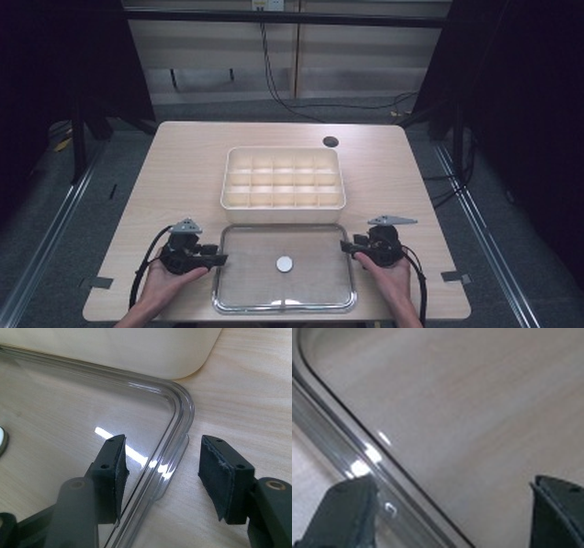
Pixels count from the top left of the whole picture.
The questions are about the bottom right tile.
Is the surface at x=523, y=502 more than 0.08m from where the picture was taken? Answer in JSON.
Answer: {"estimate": true}
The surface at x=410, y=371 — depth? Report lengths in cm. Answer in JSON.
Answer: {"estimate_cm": 14.6}
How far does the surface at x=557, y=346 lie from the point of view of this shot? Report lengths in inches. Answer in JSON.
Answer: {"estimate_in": 6.8}
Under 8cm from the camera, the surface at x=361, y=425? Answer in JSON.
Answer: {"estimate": false}
